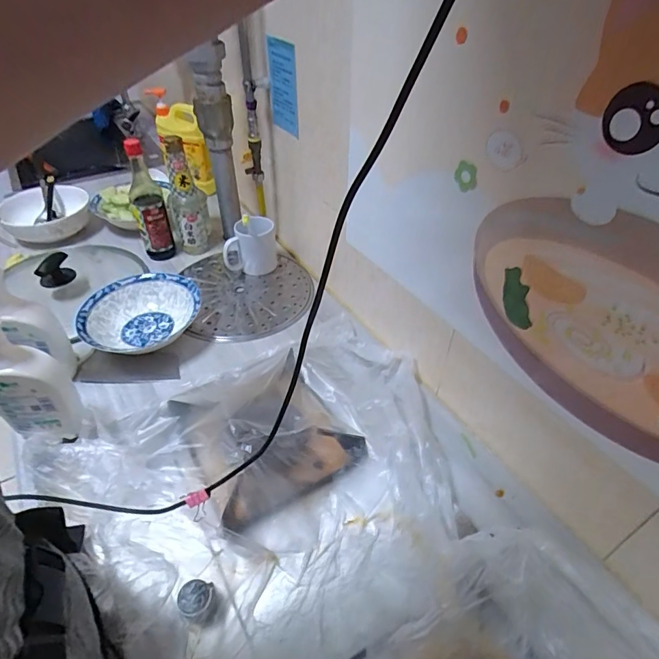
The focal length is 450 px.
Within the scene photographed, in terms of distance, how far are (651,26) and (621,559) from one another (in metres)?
0.543

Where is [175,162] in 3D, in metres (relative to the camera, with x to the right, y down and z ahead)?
(-0.310, -0.336, 0.905)

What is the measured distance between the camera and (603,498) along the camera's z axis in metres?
0.550

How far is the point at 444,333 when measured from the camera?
0.684m

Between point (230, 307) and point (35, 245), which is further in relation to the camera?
point (35, 245)

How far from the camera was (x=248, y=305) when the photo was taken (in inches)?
35.14

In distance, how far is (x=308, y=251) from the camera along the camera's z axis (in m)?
1.079

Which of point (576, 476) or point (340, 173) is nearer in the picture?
point (576, 476)

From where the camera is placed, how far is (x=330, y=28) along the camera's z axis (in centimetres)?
73.5

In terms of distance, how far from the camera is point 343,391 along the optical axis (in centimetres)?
69.8

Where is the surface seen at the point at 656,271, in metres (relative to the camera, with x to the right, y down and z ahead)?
(0.275, -0.049, 0.378)

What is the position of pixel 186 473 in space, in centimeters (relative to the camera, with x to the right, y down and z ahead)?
(-19.4, 19.5, 60.9)

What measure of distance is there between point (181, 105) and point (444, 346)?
873mm

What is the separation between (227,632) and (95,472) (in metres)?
0.267

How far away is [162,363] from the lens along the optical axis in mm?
785

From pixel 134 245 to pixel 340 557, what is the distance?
0.812m

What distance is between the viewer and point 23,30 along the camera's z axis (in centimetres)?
24.4

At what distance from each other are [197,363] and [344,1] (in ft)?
1.959

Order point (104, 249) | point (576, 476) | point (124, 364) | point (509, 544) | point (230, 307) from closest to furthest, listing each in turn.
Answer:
1. point (509, 544)
2. point (576, 476)
3. point (124, 364)
4. point (230, 307)
5. point (104, 249)

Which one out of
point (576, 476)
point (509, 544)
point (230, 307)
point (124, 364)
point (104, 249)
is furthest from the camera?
point (104, 249)

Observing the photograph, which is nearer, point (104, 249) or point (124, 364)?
point (124, 364)

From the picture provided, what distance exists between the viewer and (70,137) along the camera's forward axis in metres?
1.742

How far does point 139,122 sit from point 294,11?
1.052 metres
